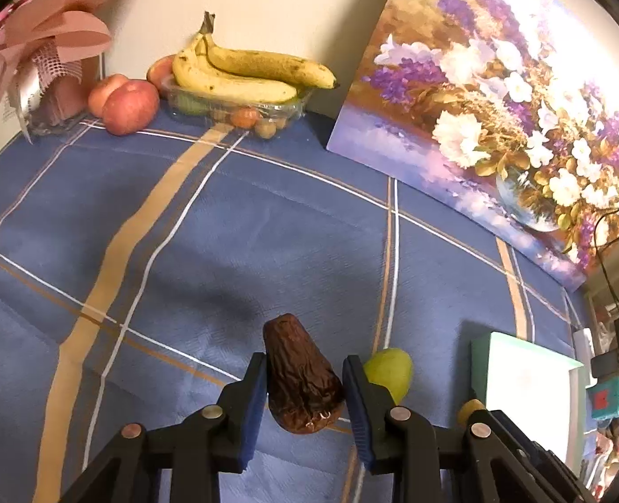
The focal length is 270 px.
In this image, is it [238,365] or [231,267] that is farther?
[231,267]

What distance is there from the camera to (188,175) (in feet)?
0.82

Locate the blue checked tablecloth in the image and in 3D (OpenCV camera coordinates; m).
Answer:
[164,243], at (-0.118, -0.010, 0.203)

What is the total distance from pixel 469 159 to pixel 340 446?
1.154 ft

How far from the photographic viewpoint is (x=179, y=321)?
17.4cm

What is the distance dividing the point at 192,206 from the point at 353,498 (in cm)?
27.5

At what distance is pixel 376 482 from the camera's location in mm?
144

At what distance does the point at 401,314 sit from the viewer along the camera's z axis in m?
0.23

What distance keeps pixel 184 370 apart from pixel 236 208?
0.15m

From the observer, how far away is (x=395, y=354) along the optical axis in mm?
179

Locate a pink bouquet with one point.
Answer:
[35, 64]

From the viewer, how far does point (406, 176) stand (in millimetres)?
337

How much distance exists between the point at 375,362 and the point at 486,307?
0.18m

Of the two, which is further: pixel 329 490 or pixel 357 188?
pixel 357 188

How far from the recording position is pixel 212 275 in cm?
20.0

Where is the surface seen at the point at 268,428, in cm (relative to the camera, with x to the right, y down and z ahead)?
(-2.7, 11.6, 15.2)

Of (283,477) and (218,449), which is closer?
(218,449)

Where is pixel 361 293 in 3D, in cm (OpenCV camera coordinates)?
(4.4, 3.5, 22.9)

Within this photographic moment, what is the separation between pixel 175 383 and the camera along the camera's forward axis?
15.1cm

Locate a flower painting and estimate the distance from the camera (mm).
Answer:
(498, 109), 245 mm
